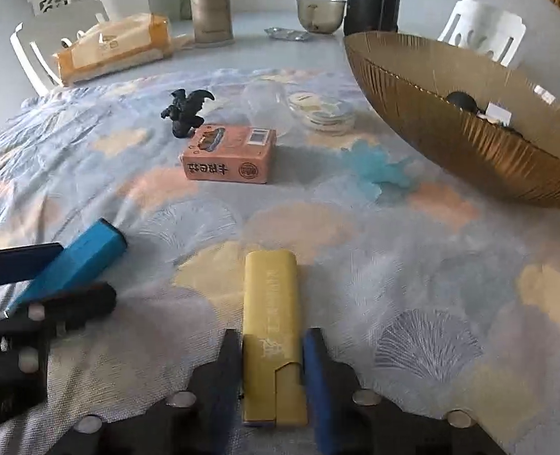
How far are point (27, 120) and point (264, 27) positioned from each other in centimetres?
52.4

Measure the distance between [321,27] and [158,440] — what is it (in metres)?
0.680

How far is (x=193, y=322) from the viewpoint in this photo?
13.0 cm

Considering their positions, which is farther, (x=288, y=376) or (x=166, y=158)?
(x=166, y=158)

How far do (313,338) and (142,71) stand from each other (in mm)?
452

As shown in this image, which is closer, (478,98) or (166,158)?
(166,158)

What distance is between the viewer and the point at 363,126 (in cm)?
25.5

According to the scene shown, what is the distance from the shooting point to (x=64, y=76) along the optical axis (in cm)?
37.9

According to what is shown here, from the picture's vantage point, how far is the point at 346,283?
0.145 meters

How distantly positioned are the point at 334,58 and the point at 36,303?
0.466 metres

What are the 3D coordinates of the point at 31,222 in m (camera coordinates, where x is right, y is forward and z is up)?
(-0.180, 0.175, 0.009)

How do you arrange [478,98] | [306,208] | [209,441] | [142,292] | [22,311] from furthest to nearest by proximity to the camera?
1. [478,98]
2. [306,208]
3. [142,292]
4. [22,311]
5. [209,441]

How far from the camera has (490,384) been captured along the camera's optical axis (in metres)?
0.106

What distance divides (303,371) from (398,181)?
0.430 feet

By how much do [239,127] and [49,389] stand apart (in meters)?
0.197

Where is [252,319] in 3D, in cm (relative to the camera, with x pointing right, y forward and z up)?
(-1.1, 12.1, -3.7)

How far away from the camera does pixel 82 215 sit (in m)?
0.178

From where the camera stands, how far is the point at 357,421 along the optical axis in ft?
0.223

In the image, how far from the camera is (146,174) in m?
0.207

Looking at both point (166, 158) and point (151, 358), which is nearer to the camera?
point (151, 358)

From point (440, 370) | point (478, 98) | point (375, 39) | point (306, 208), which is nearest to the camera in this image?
point (440, 370)

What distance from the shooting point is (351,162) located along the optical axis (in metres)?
0.196

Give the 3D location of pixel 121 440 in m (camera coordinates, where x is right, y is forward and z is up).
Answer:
(-0.039, 0.057, -0.052)
